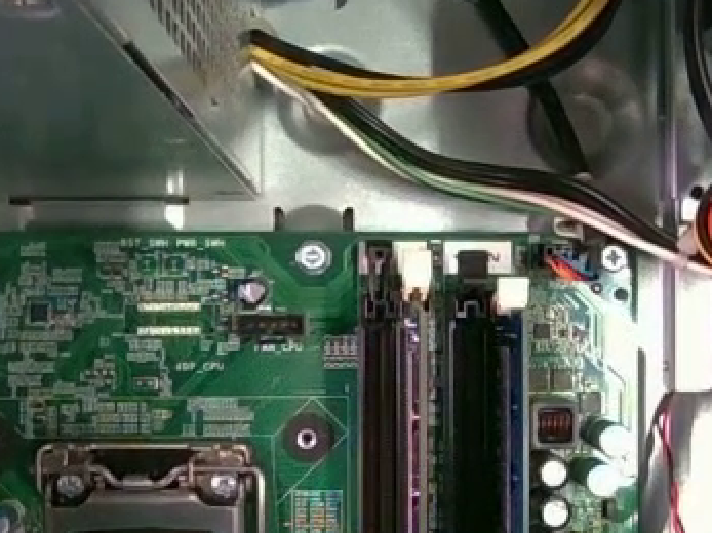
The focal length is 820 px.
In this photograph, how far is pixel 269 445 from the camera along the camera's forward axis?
195 millimetres

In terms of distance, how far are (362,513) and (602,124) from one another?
0.115 meters

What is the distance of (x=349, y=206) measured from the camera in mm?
207

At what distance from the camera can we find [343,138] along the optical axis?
0.207m

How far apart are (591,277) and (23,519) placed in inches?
5.78

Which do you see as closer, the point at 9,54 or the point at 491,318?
the point at 9,54

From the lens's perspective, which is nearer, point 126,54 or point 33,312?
point 126,54

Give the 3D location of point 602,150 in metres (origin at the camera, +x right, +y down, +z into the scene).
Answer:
(0.063, -0.030, 0.209)

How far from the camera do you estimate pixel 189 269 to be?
7.73 inches

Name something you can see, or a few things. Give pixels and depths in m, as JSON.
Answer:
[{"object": "motherboard", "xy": [27, 349], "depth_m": 0.195}]

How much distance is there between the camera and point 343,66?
7.02 inches

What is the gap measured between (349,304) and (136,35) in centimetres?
11.8

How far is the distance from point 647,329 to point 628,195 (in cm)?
3.5

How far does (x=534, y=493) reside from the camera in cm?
18.7

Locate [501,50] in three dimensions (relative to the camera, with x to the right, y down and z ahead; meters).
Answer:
(0.037, -0.055, 0.210)

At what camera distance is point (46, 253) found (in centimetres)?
19.6

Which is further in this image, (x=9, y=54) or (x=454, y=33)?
(x=454, y=33)

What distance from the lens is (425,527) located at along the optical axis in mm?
190
